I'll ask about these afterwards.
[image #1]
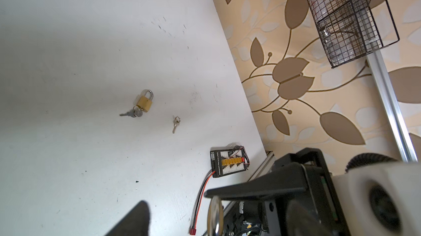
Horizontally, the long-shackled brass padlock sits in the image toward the left.
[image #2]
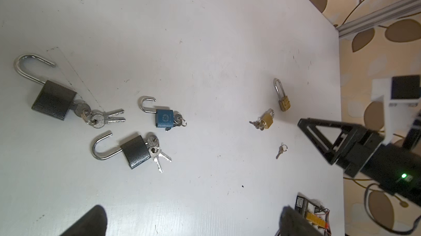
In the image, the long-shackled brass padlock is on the right.
